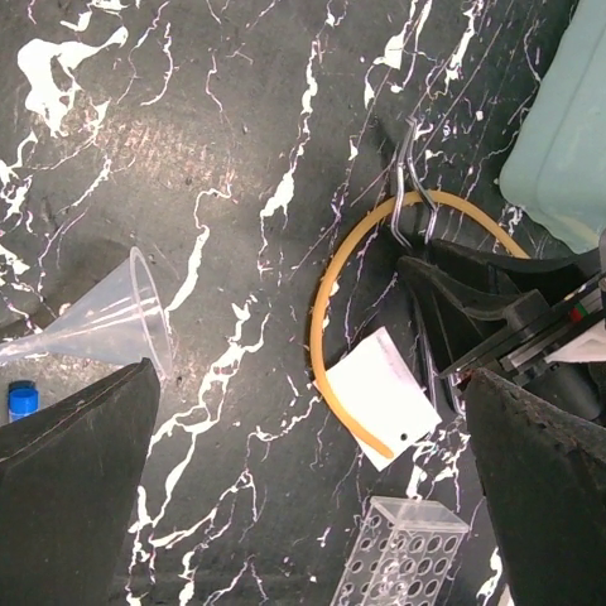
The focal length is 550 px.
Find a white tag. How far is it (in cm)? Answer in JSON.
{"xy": [375, 385], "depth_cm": 37.5}
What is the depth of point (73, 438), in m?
0.098
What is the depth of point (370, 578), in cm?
42.2
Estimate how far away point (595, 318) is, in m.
0.235
